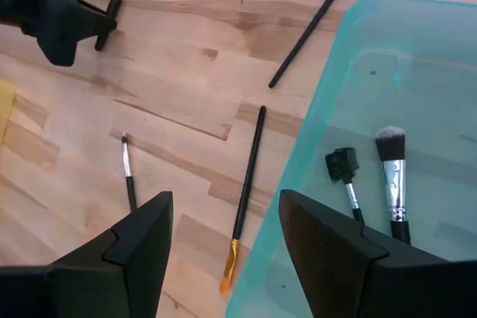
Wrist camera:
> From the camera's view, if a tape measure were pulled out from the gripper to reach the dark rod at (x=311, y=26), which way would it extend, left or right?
right
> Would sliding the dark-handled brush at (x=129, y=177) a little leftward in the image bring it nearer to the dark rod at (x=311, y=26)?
no
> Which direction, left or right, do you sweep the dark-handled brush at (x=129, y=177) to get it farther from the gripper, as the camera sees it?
left
